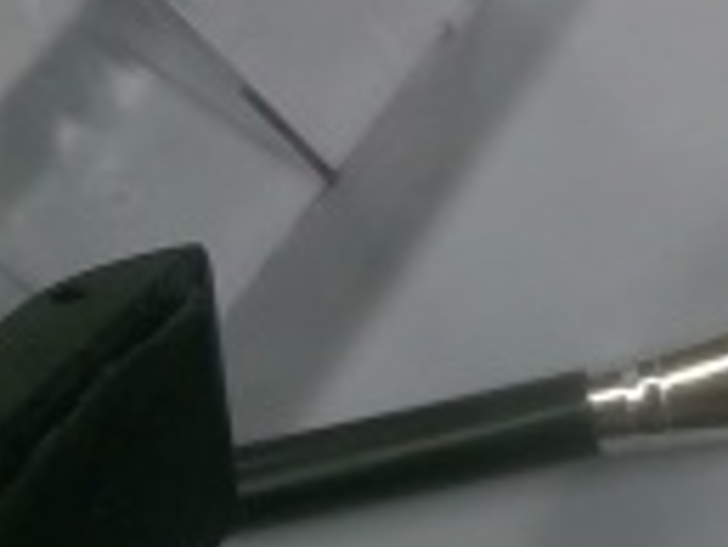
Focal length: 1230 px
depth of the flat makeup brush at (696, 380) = 16.4 centimetres
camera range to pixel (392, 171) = 18.7 centimetres
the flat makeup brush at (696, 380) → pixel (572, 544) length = 2.8 centimetres
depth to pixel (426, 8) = 18.1 centimetres
